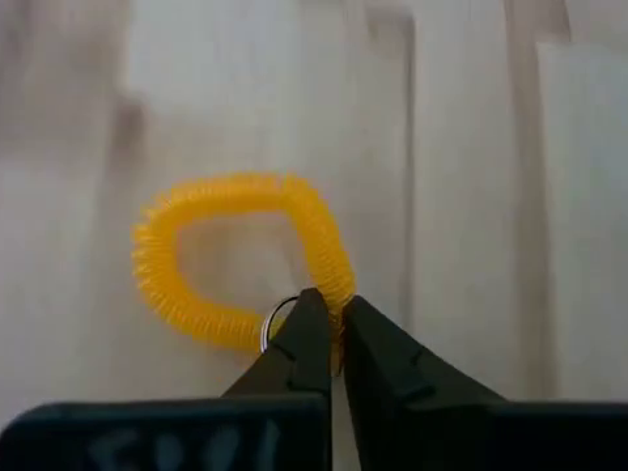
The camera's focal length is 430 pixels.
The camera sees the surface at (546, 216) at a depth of 12 cm.
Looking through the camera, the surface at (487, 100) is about 13 cm away.
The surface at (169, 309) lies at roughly 10 cm from the camera.
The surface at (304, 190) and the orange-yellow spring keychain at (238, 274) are 3 cm apart.
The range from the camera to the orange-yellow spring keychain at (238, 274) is 11 cm.
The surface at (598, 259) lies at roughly 12 cm from the camera.
